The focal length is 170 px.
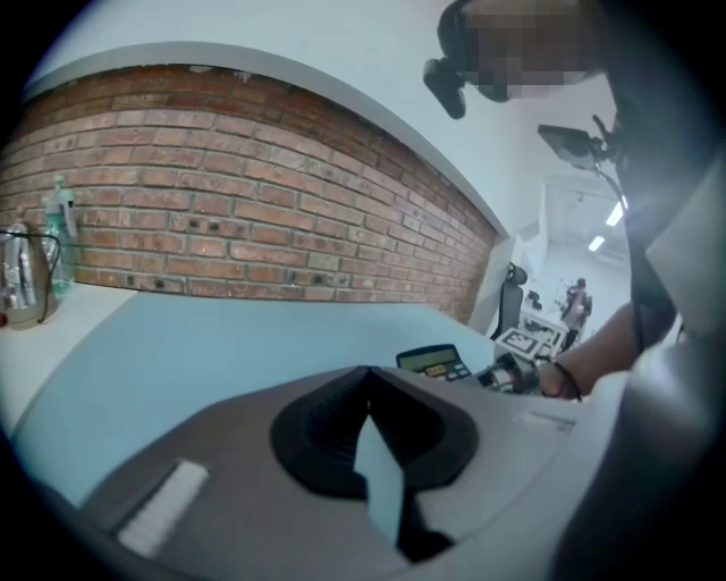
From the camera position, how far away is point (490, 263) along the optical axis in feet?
4.495

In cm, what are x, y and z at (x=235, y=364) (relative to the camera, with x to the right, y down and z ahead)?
(-23.1, 13.8, 24.4)

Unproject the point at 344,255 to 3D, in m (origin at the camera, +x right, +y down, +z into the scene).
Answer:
(-0.079, -0.110, 0.605)

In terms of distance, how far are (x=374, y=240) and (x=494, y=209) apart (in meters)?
0.853

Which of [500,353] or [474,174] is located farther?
[474,174]

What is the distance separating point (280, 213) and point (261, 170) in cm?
13.6

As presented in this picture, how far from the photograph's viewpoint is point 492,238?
1297mm

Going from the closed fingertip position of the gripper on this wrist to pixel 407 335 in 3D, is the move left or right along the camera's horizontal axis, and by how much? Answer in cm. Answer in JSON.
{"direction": "right", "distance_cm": 12.5}

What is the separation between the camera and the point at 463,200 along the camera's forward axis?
89.4 cm

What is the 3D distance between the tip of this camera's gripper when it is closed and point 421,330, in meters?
0.525

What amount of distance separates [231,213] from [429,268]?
2.899ft

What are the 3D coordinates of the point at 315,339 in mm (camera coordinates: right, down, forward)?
(-121, 128, 393)

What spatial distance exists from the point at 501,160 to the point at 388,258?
1.085 m

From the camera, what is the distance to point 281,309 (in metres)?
0.482

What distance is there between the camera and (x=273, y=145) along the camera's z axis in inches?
14.50

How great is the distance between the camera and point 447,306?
1.148m

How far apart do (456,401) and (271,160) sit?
1.970 ft

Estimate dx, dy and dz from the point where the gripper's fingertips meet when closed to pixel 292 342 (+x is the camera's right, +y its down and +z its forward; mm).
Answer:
(-175, 72, 247)

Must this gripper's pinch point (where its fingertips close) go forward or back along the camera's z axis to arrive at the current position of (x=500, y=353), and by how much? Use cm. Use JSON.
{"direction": "forward", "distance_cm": 11.7}

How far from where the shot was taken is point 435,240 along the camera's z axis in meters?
0.852

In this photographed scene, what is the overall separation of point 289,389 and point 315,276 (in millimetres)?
522

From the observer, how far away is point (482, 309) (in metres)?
1.422

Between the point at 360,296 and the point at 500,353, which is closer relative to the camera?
the point at 500,353

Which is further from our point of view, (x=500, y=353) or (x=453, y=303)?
(x=453, y=303)

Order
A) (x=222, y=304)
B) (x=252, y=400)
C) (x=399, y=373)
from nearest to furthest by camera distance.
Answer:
(x=252, y=400) < (x=399, y=373) < (x=222, y=304)

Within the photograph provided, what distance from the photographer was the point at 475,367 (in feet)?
1.363

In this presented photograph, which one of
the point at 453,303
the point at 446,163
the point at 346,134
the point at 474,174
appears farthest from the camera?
the point at 453,303
